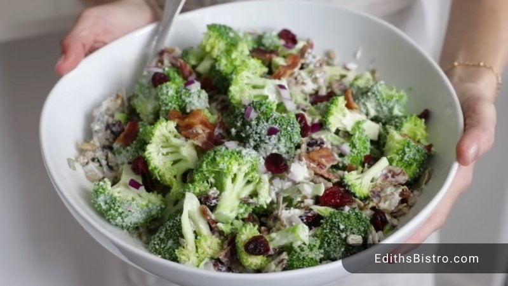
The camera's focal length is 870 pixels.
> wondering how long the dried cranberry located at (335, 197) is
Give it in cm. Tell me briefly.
I make the dried cranberry located at (335, 197) about 2.1 centimetres.
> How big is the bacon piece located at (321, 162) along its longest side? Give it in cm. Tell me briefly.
That's around 2.9 centimetres.
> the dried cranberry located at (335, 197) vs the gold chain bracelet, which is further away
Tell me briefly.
The gold chain bracelet, it's more distant.
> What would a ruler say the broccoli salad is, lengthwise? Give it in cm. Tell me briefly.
About 23.6 centimetres, I think.
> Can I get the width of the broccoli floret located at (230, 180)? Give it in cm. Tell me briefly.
Something like 4.7 centimetres.
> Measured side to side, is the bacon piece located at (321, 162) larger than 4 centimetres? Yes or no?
No
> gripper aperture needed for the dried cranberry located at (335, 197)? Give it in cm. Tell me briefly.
My estimate is 1.4 centimetres.
